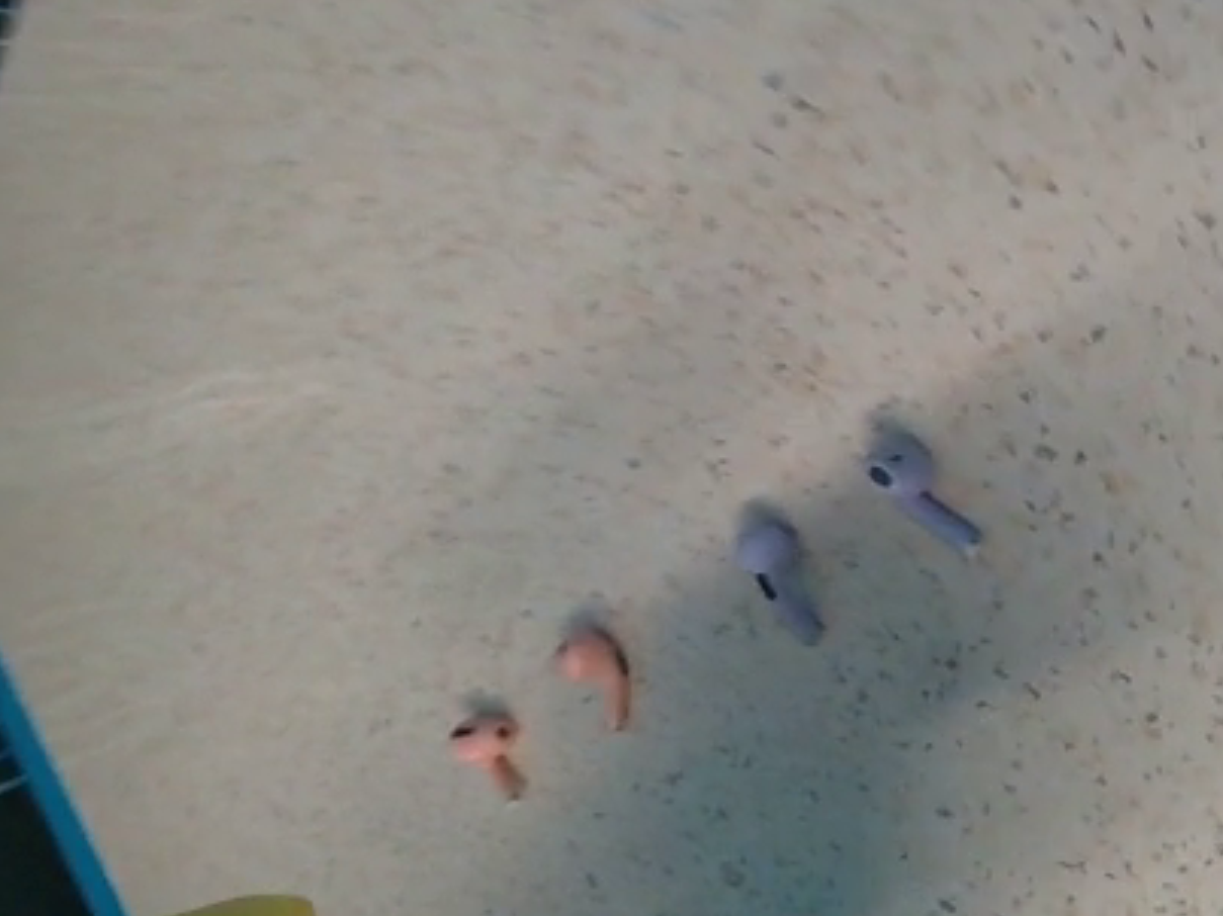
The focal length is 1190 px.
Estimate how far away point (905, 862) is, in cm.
30.9
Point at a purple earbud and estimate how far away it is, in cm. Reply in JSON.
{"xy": [899, 462], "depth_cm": 26.5}
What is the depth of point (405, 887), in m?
0.461
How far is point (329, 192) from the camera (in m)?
0.380
